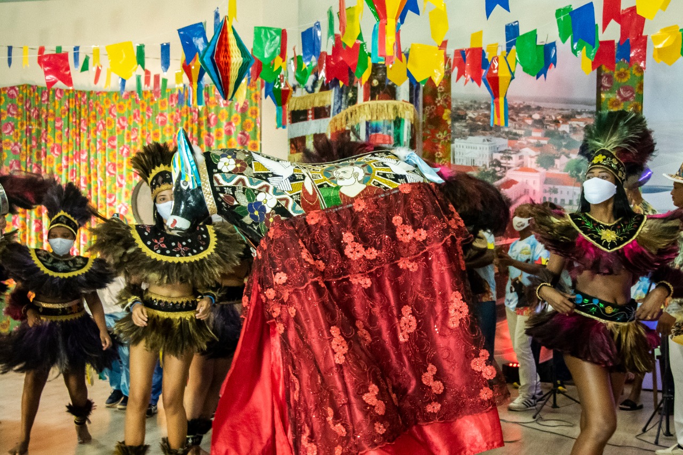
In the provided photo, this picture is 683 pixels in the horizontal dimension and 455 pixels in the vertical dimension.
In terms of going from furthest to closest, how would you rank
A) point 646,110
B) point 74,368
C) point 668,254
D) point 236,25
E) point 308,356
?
1. point 236,25
2. point 646,110
3. point 74,368
4. point 668,254
5. point 308,356

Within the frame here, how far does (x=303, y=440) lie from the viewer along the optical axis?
2508 millimetres

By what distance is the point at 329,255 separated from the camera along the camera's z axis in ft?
8.41

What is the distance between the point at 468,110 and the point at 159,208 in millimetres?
4031

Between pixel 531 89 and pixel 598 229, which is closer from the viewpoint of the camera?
pixel 598 229

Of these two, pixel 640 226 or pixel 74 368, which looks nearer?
pixel 640 226

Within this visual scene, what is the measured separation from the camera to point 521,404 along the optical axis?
5172 millimetres

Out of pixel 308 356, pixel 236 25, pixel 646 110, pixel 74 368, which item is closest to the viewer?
pixel 308 356

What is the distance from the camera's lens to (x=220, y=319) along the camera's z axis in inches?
158

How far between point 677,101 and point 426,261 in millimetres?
4462

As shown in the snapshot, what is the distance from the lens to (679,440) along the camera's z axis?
392cm

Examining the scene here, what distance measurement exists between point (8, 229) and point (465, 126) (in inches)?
213

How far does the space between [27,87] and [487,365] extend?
23.1 feet

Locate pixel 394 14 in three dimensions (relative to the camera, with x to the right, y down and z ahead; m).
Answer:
(0.33, -1.31, 4.20)

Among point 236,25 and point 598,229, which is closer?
point 598,229

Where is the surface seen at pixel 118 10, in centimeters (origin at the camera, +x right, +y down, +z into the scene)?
(-256, -249, 784)

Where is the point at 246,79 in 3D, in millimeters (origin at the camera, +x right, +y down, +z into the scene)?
(-982, -1529, 7039)

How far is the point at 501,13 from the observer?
266 inches

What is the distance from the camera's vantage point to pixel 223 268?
3.51 metres

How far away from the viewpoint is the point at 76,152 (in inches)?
313

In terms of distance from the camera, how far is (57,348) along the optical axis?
3.94m

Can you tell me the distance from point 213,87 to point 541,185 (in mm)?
3581

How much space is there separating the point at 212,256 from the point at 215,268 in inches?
3.0
